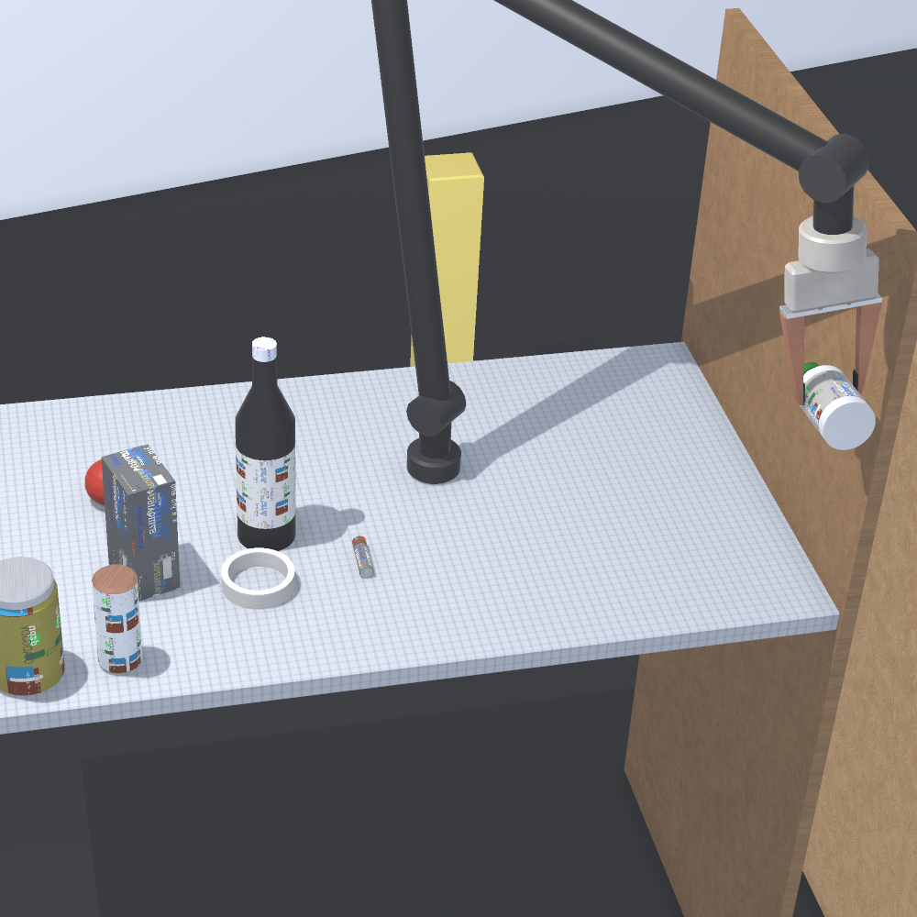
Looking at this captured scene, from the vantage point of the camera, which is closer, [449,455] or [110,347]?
[449,455]

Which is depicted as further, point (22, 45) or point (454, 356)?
point (22, 45)

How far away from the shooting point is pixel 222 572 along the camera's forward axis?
258.8cm

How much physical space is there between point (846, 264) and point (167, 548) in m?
0.91

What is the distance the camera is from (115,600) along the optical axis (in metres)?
2.39

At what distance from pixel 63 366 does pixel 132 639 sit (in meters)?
2.27

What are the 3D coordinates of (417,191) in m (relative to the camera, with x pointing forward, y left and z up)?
(2.574, 0.051, 0.337)

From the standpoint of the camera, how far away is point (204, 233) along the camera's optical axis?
5109 millimetres

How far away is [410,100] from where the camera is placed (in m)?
2.51

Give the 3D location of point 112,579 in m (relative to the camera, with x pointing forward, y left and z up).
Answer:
(2.399, 0.406, -0.142)

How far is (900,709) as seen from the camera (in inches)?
119.17

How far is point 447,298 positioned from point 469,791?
37.47 inches

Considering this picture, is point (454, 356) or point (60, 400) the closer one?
point (60, 400)

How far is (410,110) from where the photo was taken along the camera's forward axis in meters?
2.52

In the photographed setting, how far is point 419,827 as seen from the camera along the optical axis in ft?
11.61

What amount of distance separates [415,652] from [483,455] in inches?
16.64

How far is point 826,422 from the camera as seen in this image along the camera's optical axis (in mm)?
2321

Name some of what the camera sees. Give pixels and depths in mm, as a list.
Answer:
- box (142,519): 2500 mm
- battery (362,557): 2635 mm
